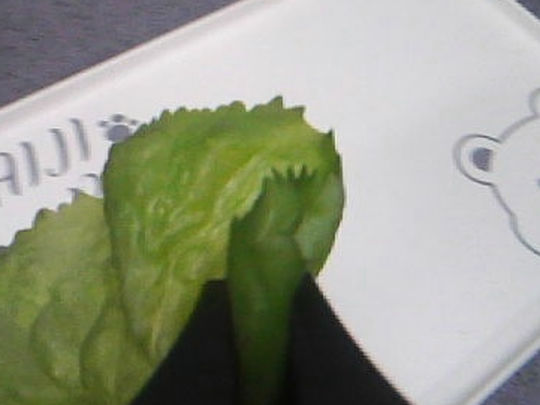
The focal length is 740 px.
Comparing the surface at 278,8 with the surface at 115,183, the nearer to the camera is the surface at 115,183.
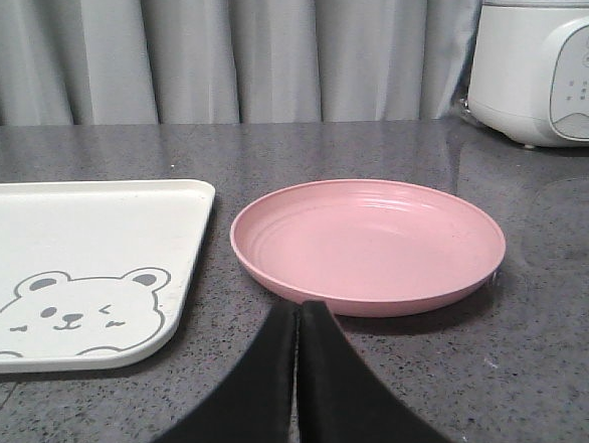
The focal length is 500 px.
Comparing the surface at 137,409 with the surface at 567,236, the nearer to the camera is the surface at 137,409.
